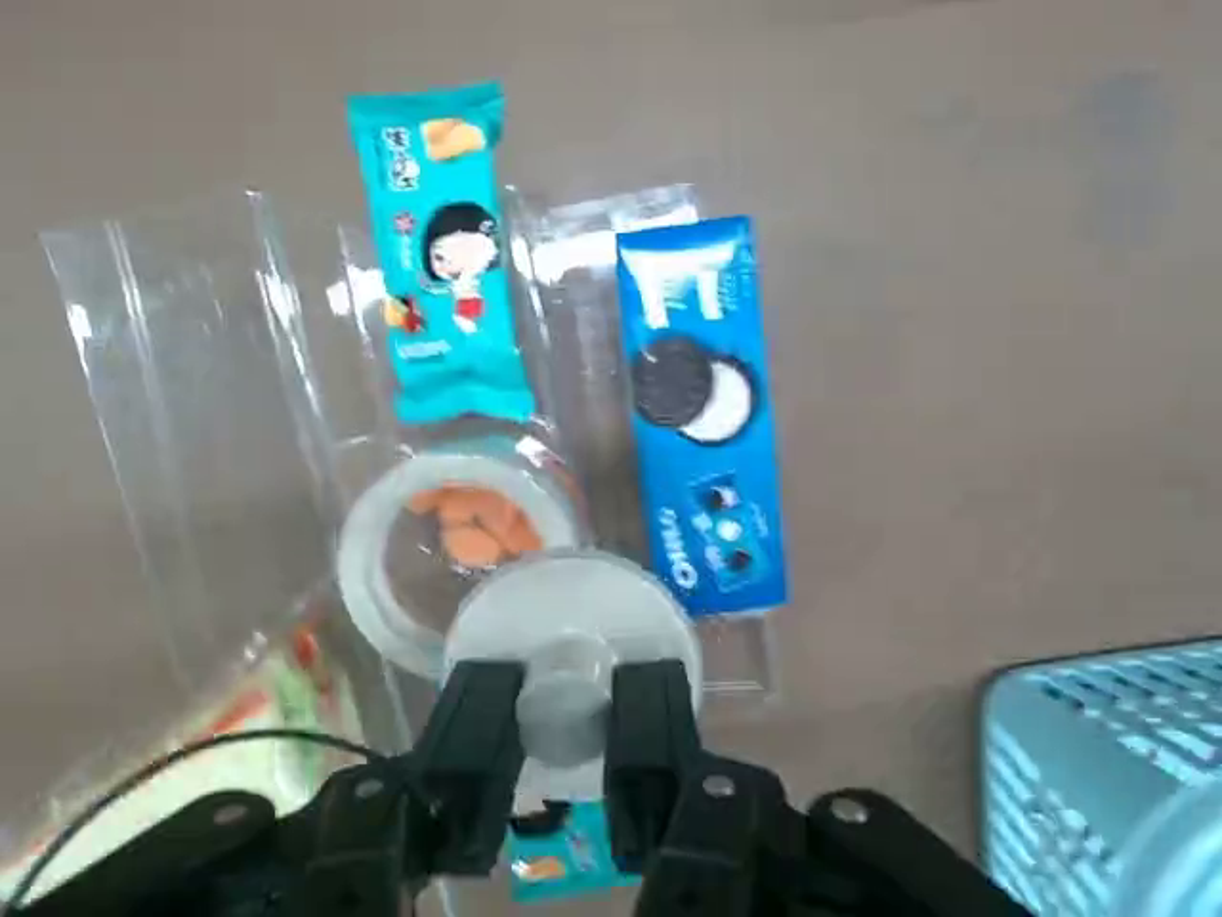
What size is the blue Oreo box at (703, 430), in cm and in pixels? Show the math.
Real size ~ 17.3 cm
Edges: (680, 225), (725, 612)
Size in the image = sqrt((725 - 680)**2 + (612 - 225)**2) = 390 px
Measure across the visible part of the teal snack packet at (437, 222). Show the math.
Real size ~ 11.8 cm
Edges: (424, 94), (457, 415)
Size in the image = sqrt((457 - 424)**2 + (415 - 94)**2) = 323 px
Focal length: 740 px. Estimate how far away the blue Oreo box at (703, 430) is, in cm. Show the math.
Depth = focal length * real size / size in the image = 740 * 17.3 / 390 = 32.8 cm
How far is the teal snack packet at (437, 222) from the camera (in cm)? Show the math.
Depth = focal length * real size / size in the image = 740 * 11.8 / 323 = 27.0 cm
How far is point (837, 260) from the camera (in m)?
0.403
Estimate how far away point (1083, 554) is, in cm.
43.6
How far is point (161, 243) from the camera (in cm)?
38.5
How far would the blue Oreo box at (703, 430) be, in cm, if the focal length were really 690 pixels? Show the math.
Depth = focal length * real size / size in the image = 690 * 17.3 / 390 = 30.6 cm
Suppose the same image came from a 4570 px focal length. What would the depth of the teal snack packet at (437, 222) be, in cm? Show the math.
Depth = focal length * real size / size in the image = 4570 * 11.8 / 323 = 167.0 cm
